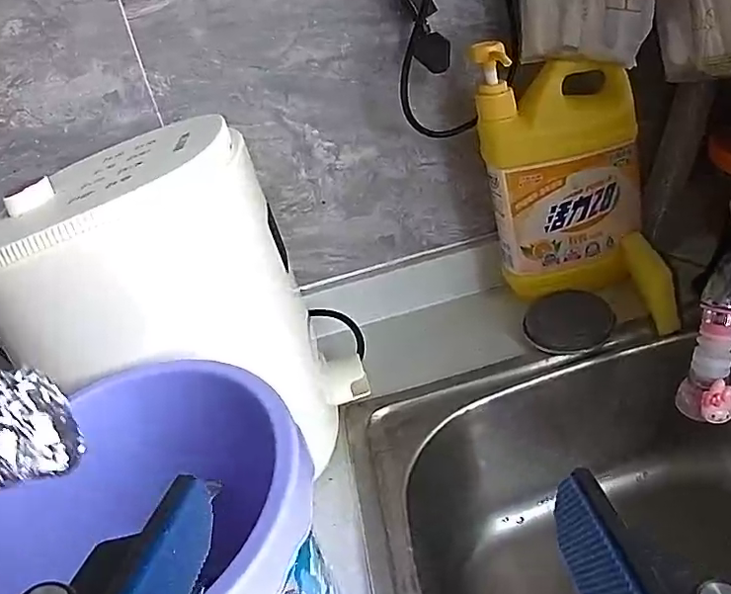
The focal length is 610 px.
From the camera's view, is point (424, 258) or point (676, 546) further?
point (424, 258)

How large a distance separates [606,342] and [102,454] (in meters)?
0.40

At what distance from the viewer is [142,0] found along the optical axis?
0.45 meters

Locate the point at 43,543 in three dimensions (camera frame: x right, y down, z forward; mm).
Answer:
(-186, 139, 293)

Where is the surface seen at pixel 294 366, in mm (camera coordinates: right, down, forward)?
(-48, 47, 411)

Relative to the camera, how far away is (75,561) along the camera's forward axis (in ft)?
1.02

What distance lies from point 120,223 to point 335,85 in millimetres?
269

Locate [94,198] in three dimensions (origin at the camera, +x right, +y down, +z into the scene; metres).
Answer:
(-0.158, -0.058, 0.327)

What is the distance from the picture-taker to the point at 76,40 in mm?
457

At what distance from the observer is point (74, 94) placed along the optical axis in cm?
48.0

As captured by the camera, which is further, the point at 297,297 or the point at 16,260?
the point at 297,297

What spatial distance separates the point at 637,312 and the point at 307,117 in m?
0.34

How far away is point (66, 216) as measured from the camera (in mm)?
314

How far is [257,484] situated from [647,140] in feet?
1.56

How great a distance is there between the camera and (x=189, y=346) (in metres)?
0.35

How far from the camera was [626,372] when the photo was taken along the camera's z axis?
0.48 meters

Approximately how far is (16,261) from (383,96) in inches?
13.45

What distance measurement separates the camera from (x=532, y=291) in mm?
544

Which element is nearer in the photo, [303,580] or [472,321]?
[303,580]

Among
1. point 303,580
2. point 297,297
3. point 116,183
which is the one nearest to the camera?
point 303,580

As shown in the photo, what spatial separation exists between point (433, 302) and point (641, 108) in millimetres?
286

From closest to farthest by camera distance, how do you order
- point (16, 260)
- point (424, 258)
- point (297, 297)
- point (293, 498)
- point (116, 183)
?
point (293, 498) < point (16, 260) < point (116, 183) < point (297, 297) < point (424, 258)

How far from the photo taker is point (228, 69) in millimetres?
493
